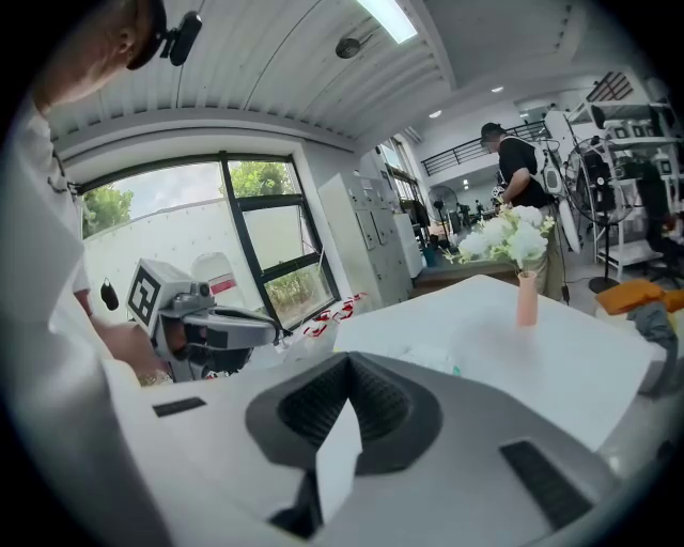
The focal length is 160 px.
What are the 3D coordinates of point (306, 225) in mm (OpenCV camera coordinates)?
(-574, -617, 2144)

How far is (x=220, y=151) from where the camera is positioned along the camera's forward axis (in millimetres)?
1284

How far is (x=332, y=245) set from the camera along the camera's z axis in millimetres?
2032

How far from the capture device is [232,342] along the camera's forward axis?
148 mm

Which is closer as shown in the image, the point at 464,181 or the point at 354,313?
the point at 354,313

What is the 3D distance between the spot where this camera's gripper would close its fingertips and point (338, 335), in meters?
0.548

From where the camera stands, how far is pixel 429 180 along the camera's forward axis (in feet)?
20.006

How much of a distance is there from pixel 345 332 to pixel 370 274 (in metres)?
1.211

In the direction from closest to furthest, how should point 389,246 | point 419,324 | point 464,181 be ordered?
point 419,324, point 389,246, point 464,181

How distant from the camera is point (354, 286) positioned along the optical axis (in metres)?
2.029

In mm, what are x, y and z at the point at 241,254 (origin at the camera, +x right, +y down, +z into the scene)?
(-1104, -162, 1482)

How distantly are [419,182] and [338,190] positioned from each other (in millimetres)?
5736

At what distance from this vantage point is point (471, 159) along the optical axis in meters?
4.590

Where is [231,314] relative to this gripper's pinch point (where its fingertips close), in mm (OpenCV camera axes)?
(-160, 11, 91)

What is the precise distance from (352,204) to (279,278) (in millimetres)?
1186

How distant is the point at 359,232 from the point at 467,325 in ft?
4.694

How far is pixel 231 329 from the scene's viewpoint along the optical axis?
0.148m

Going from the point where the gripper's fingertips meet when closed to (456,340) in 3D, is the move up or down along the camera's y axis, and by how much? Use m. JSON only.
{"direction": "down", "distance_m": 0.136}

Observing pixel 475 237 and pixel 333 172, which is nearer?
pixel 475 237

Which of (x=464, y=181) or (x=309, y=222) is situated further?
(x=464, y=181)

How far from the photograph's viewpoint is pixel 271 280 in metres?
1.646

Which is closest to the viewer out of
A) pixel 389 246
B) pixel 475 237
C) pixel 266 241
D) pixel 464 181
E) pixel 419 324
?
pixel 475 237

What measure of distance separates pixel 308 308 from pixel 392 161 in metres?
5.235

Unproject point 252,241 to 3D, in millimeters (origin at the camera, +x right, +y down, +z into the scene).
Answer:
(-1054, -316, 1620)

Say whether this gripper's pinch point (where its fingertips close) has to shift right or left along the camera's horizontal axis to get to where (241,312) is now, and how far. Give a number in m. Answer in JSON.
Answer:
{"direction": "left", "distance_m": 0.147}

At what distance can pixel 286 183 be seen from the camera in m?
1.983

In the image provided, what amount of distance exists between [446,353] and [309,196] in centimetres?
219.8
